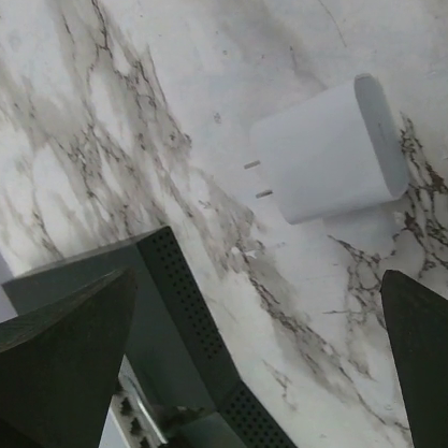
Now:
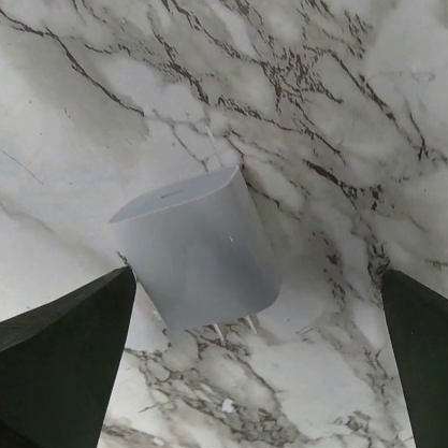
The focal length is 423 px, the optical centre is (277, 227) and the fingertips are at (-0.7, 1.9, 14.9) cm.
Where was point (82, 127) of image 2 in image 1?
out of view
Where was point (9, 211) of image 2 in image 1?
[298, 68]
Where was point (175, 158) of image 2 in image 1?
out of view
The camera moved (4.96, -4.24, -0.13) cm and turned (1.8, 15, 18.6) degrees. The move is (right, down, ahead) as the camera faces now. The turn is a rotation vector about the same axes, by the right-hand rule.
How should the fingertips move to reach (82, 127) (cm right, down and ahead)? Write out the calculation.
In image 1: out of view, so can't triangulate
Estimated depth ≈ 14.0 cm
Right of the camera = (x − centre x) × depth / focal length = (82 − 277) × 14.0 / 423 = -6.5 cm
Down from the camera = (y − centre y) × depth / focal length = (127 − 227) × 14.0 / 423 = -3.3 cm
Offset = (right, down, depth) − fingertips = (-6.5, -3.3, 14.0) − (-0.7, 1.9, 14.9) = (-5.8, -5.2, -0.9) cm
Between the fingers? no
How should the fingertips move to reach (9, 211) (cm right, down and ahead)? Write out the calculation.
In image 1: (298, 68)
Lens distortion: small
With the camera's turn undone = (298, 68) rotated by (-1.8, -15, -18.6) degrees = (136, 97)
Parallax in x = 136 − 9 = 127 px
Pixels from centre = 136 − 277 = -141 px
Depth = (focal length × move right − pixels from centre × move ahead) / parallax = (423 × 4.96 − (-141) × (-0.13)) / 127 = (2098.08 − 18.33) / 127 = 2079.75 / 127 = 16.4 cm
Right of the camera ≈ -10.6 cm
Down from the camera ≈ -0.6 cm
Offset = (right, down, depth) − fingertips = (-10.6, -0.6, 16.4) − (-0.7, 1.9, 14.9) = (-9.9, -2.5, 1.5) cm
Between the fingers? no
